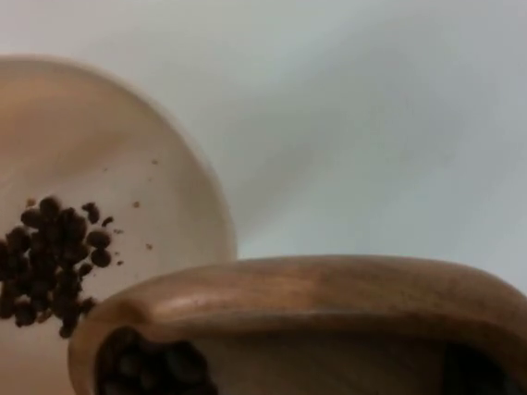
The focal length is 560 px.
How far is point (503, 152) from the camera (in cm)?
36.6
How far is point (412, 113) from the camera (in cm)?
36.1
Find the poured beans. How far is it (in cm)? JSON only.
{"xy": [51, 260], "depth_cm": 29.1}
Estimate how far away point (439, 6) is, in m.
0.365
